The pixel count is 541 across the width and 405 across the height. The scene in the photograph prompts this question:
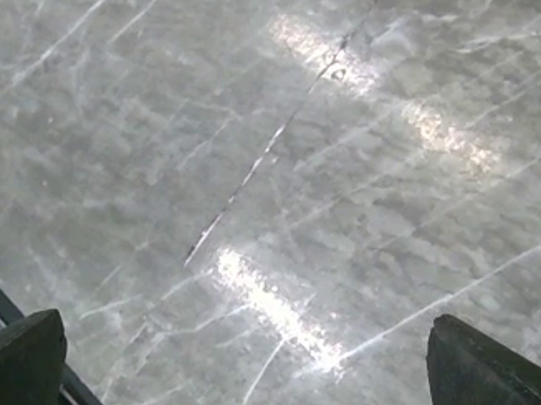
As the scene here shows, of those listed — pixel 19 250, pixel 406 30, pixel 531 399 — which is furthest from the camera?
pixel 19 250

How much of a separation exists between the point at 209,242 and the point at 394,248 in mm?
114

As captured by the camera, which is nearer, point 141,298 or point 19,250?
point 141,298

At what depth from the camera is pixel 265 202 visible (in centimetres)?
38.7

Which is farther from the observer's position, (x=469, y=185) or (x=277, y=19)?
(x=277, y=19)

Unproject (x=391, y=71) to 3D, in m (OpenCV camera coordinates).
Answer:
(0.067, -0.072, 0.367)

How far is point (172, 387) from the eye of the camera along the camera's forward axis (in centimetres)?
39.5

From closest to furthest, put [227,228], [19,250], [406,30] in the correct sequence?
1. [406,30]
2. [227,228]
3. [19,250]

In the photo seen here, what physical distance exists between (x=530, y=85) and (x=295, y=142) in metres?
0.130

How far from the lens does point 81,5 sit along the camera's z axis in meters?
0.459

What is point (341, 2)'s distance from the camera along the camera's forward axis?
0.384 m

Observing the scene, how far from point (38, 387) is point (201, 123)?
293mm

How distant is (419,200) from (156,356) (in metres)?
0.187

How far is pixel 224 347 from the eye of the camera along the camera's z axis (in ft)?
1.263

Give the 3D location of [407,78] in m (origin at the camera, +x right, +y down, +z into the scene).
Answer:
(0.075, -0.068, 0.363)

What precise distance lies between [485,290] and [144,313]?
0.207 meters

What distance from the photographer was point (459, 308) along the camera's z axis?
336 mm

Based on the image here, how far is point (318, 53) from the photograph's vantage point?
0.386 m

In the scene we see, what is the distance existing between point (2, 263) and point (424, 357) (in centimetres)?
30.1

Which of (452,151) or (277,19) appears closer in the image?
(452,151)

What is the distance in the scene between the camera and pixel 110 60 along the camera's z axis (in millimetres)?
444

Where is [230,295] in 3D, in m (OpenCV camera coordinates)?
(-0.024, 0.056, 0.387)

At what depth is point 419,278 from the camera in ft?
1.135
